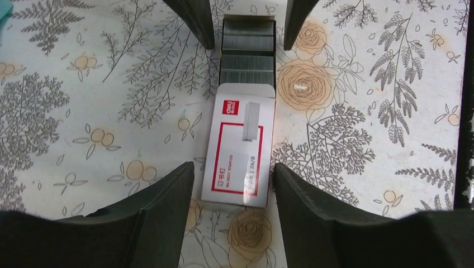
Distance, please: fingertips to the white-and-red box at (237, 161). Answer: Approx. 0.008 m
